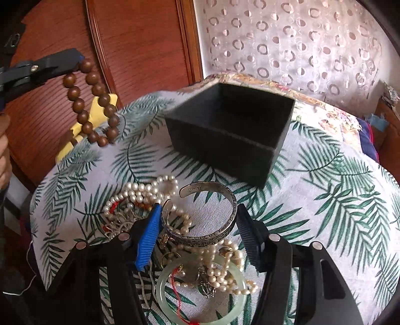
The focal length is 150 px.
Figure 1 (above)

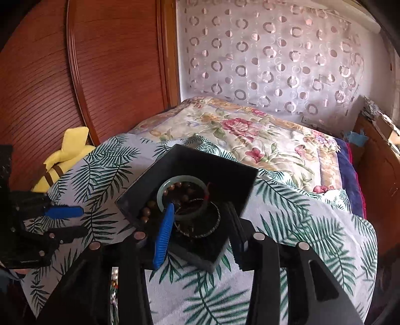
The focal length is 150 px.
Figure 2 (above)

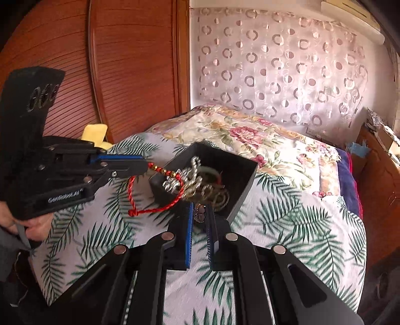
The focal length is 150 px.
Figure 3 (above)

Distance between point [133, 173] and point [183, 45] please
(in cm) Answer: around 223.9 centimetres
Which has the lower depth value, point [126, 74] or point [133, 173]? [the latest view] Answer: point [133, 173]
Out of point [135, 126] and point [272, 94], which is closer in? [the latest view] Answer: point [135, 126]
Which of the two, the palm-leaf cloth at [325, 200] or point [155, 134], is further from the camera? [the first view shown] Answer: point [155, 134]
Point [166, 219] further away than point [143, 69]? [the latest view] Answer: no
